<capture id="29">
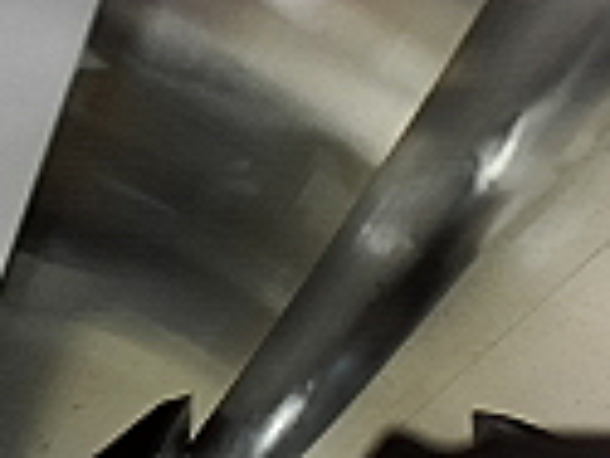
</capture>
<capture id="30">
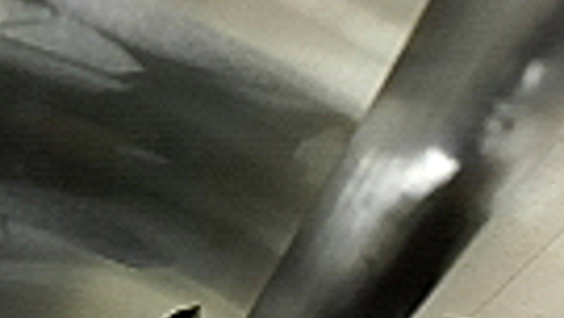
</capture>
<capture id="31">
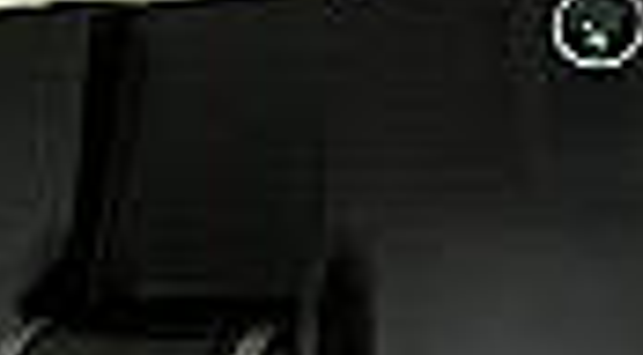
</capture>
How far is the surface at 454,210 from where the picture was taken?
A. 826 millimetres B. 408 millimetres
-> B
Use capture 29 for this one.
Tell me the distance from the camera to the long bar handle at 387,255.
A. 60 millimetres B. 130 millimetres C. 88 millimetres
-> B
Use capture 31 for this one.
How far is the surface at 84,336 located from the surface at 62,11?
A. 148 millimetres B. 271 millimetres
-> B
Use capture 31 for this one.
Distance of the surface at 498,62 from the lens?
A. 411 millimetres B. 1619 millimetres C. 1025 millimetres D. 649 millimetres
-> A
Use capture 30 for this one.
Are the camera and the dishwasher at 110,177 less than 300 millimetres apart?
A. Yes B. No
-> A
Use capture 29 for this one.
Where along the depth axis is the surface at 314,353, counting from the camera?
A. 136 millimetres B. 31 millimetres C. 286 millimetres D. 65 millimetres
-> A
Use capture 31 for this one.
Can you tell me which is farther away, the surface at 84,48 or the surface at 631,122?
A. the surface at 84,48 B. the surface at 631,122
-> A
